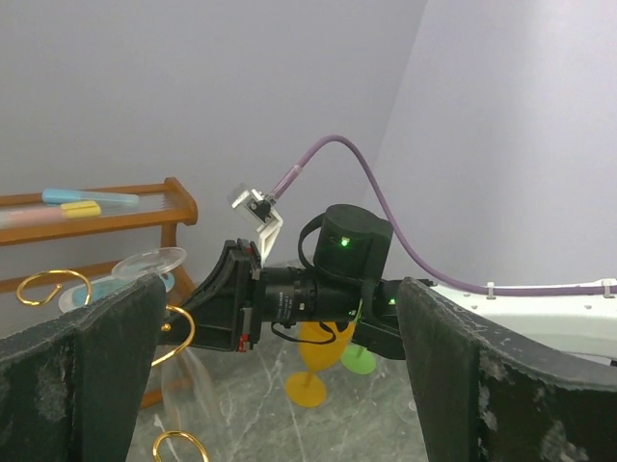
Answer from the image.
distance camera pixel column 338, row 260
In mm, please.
403
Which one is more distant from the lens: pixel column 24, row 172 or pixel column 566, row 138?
pixel column 566, row 138
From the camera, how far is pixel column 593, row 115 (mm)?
690
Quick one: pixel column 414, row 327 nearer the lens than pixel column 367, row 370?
yes
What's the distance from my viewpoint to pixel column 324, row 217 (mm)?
405
